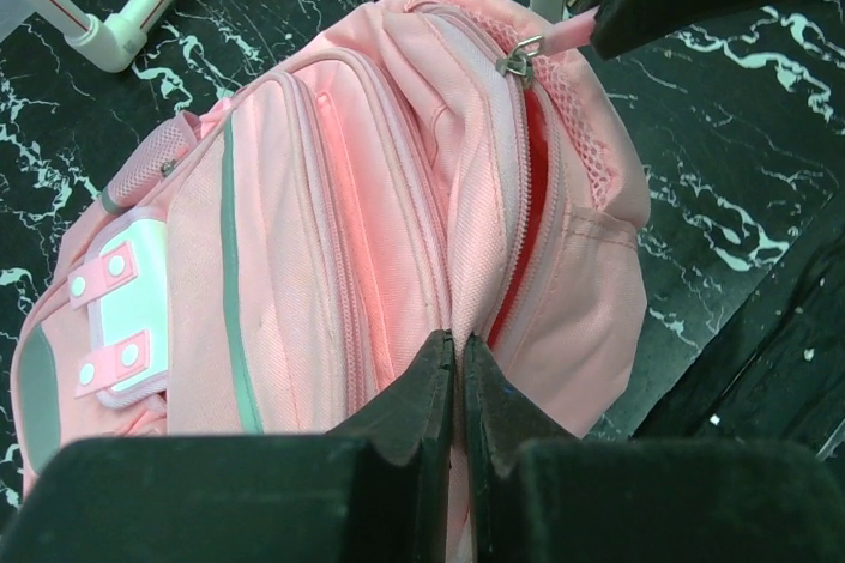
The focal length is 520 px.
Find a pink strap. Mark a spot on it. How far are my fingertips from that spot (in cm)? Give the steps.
Where the fingertips would meet: pixel (456, 342), depth: about 14.9 cm
Pink strap: pixel (568, 35), depth: about 15.4 cm
Ahead = object depth - fingertip depth = 15.4 - 14.9 = 0.5 cm
Right of the fingertips: about 3.3 cm
Down from the fingertips: about -9.1 cm
Straight-line distance = sqrt(ahead^2 + right^2 + down^2) = sqrt(0.5^2 + 3.3^2 + (-9.1)^2) = 9.7 cm
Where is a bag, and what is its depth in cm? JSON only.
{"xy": [394, 198], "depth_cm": 17.9}
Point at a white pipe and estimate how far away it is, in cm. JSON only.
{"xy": [109, 41], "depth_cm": 46.3}
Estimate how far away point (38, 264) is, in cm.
44.9
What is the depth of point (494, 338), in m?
0.15
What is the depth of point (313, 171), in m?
0.19
